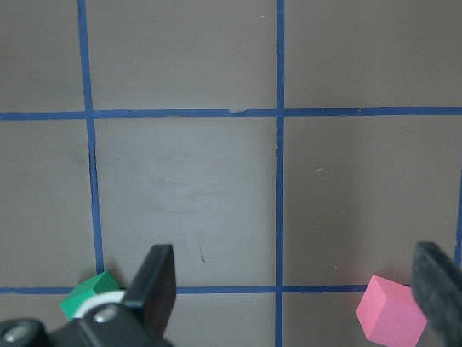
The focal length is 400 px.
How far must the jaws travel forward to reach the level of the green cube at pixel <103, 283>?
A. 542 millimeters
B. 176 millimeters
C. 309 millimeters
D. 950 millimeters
C. 309 millimeters
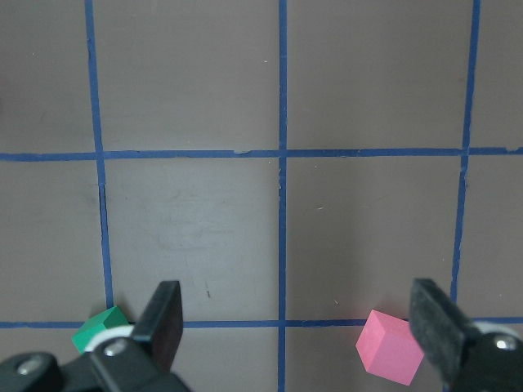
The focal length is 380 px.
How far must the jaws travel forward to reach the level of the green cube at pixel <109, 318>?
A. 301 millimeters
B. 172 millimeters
A. 301 millimeters
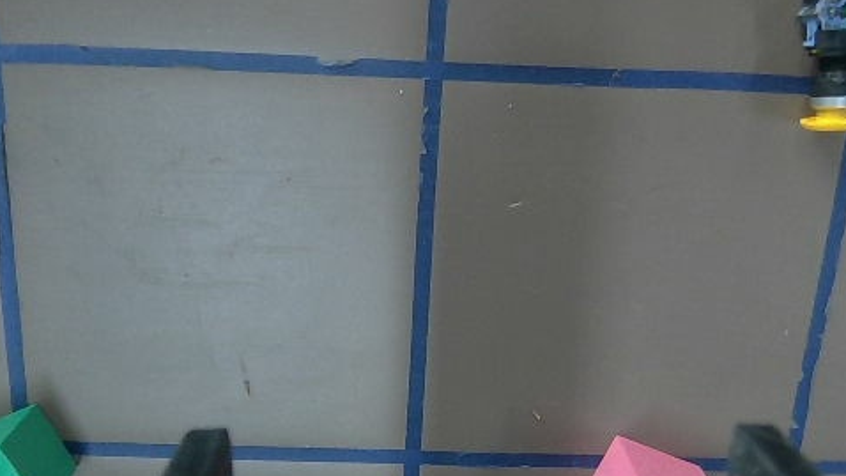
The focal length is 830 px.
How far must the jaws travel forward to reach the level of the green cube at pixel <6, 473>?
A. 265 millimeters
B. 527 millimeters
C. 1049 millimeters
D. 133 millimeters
A. 265 millimeters
